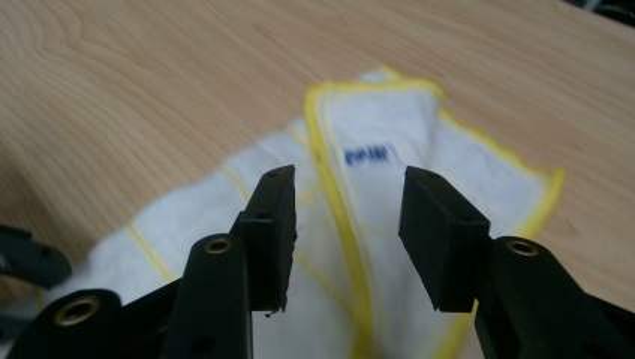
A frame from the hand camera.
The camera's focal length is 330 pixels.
Need depth of the small blue label located at 367,156 from the camera. Report lengths in metres. Roughly is fine.
0.18
Need depth of the surface at 207,97 from the camera. Report lengths in metres. Roughly is fine.
0.21
Need depth of the surface at 183,184 from the camera. Report lengths in metres. Roughly is fine.
0.17
Need depth of the surface at 423,29 from the camera. Report lengths in metres. Roughly is fine.
0.27
Need depth of the surface at 370,341 from the camera. Report lengths in metres. Roughly is fine.
0.13
Need depth of the surface at 246,47 from the camera. Report lengths in metres. Roughly is fine.
0.25
